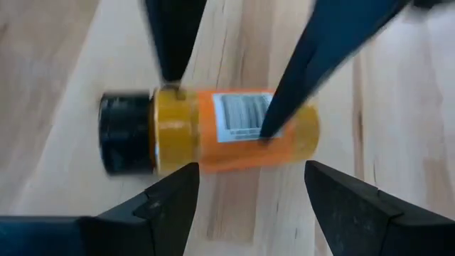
Query: how far should the hand go to the side and up or down to be in front of the black lid
Use centimetres. Use signs: + is right and up.
Result: -5.9, 1.9
Query: Distance of the black lid from the lens (centimetres)?
Result: 10.7
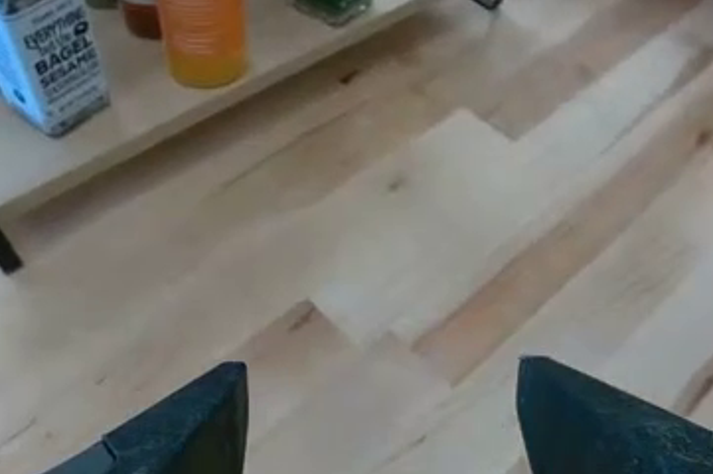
Query: how far should the hand go to the side and up or down to be in front of the small jar @ (24, 6)
Use centimetres. Positive means right and up.
Result: -13.9, 7.2
Query: Distance of the small jar @ (24, 6) from the lens (centimetres)?
Result: 27.8
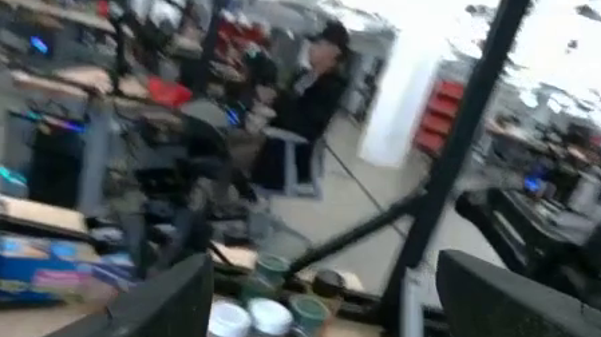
Query: how far should the hand go to the side and up or down to be in front of the white-lidded spice jar @ (271, 316)
Use centimetres. Count right and up as positive.
Result: -2.2, -22.1
Query: Distance of the white-lidded spice jar @ (271, 316) from the lens (centimetres)?
Result: 45.7
